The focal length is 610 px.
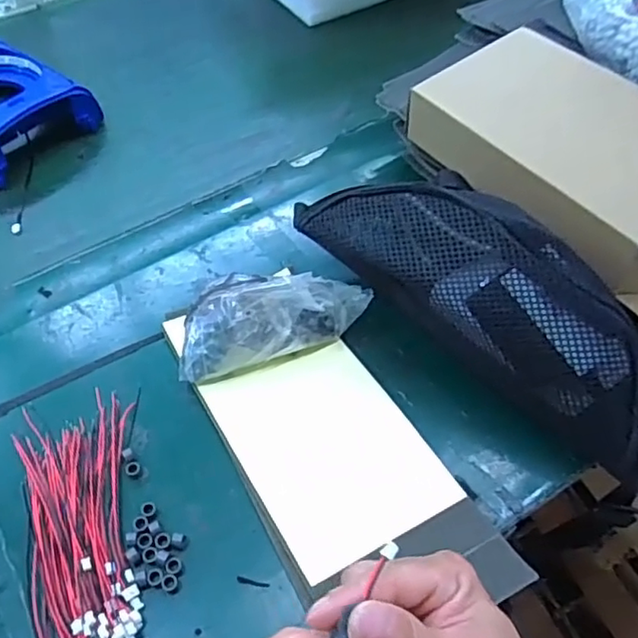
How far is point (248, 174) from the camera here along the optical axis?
0.614m

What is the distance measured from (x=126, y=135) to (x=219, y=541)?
0.465 m

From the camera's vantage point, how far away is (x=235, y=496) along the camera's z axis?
0.405 metres

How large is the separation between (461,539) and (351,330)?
0.557 feet

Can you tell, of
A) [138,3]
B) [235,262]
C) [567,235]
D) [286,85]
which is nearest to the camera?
[567,235]

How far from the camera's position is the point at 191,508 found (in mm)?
398

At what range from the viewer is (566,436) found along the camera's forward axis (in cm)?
43.0

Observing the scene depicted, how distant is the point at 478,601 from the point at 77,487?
268 mm

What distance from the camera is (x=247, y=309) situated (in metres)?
0.436

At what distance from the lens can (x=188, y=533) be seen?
1.266 ft

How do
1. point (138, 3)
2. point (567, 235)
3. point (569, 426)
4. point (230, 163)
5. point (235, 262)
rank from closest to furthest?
point (569, 426) → point (567, 235) → point (235, 262) → point (230, 163) → point (138, 3)

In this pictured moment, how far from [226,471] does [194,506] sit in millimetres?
34

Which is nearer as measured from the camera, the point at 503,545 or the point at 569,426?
the point at 503,545

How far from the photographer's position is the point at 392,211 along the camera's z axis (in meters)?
0.454

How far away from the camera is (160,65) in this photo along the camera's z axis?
789mm

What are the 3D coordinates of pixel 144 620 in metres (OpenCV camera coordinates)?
(-0.107, 0.184, 0.350)

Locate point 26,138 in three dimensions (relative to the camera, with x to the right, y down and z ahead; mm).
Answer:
(-317, -194, 629)

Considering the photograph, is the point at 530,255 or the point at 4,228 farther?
the point at 4,228

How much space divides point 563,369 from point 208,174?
380 millimetres

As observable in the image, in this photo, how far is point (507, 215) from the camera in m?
0.432

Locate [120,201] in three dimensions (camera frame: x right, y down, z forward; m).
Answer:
(-0.200, -0.117, 0.589)

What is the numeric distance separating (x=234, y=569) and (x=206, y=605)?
0.089 ft

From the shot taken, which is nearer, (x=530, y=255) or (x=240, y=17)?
(x=530, y=255)
